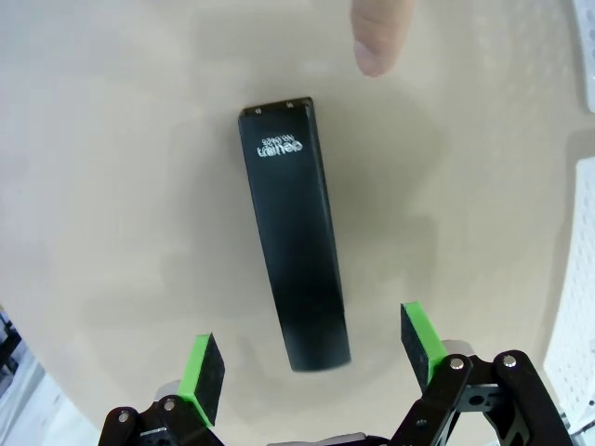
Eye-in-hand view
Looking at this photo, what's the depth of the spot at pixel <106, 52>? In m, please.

0.134 m

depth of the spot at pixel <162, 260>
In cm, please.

18.0 cm

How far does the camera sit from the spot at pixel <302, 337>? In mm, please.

137 mm

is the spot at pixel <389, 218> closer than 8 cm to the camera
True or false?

false

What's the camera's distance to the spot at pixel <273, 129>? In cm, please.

12.0 cm

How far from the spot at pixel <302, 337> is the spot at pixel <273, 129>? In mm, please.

85 mm

